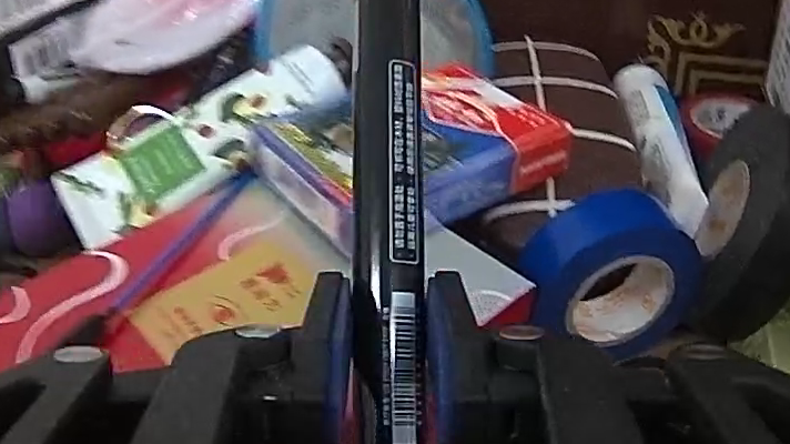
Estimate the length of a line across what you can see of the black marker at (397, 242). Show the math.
Physical span: about 1.2 cm
Opposite edges: (353, 243), (424, 242)
Span in the image = sqrt((424 - 353)^2 + (243 - 242)^2) = 71 px
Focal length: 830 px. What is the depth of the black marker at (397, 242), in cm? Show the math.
Depth = focal length * physical span / span in the image = 830 * 1.2 / 71 = 14.0 cm
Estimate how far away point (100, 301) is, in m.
0.220
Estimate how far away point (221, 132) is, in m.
0.269
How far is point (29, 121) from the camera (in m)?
0.309
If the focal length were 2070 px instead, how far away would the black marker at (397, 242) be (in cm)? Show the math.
Depth = focal length * physical span / span in the image = 2070 * 1.2 / 71 = 35.0 cm
